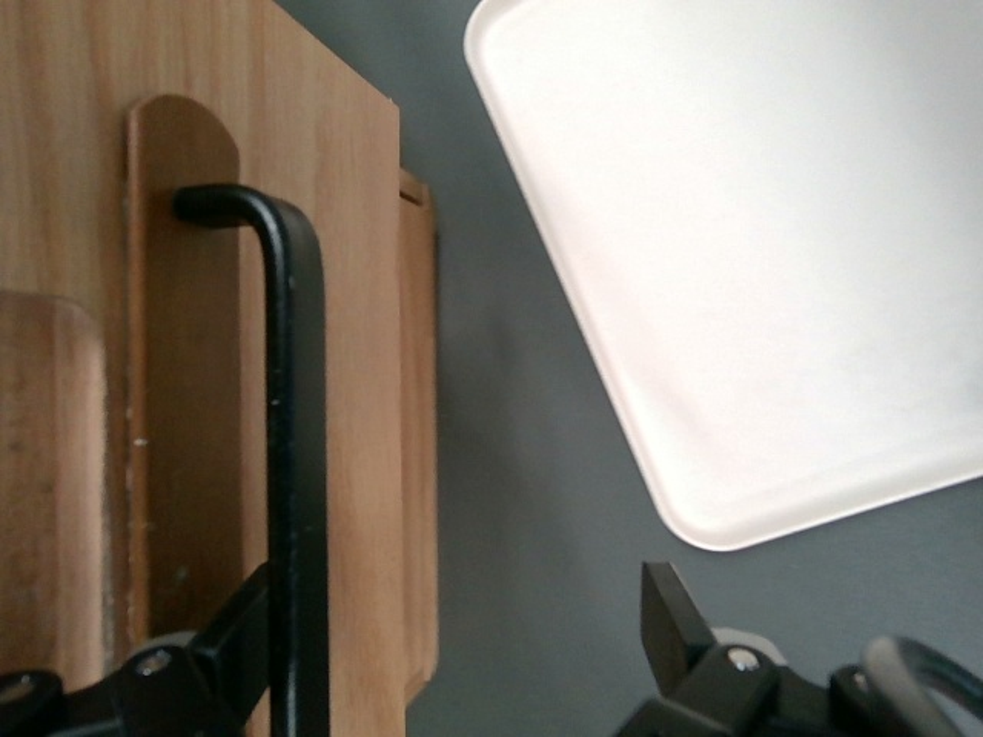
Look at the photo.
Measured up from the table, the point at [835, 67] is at 0.0 cm.
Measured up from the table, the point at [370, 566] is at 19.5 cm.
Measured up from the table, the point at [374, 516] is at 19.0 cm.
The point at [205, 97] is 25.5 cm above the table.
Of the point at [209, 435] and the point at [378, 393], the point at [378, 393] is lower.
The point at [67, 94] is 29.0 cm above the table.
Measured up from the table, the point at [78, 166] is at 28.9 cm.
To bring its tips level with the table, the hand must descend 23.6 cm.
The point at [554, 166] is 0.0 cm above the table.
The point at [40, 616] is 29.5 cm above the table.
